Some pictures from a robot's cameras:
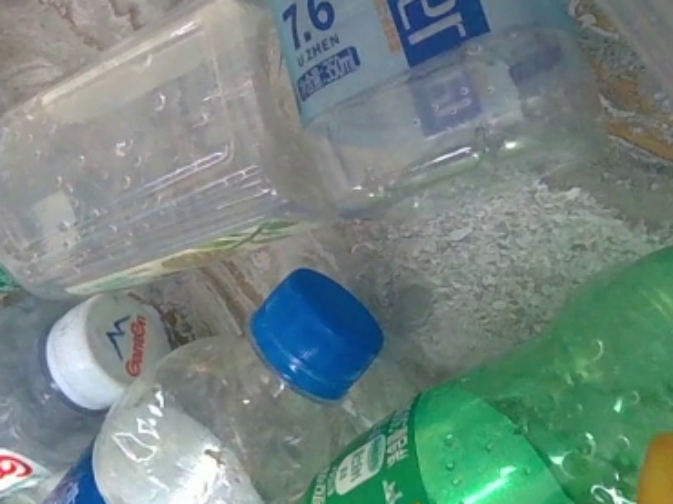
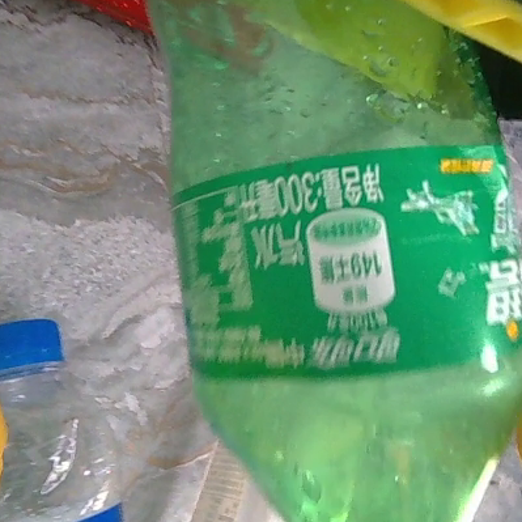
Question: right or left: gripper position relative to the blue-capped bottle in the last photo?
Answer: right

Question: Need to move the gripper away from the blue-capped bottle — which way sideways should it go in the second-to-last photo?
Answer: right

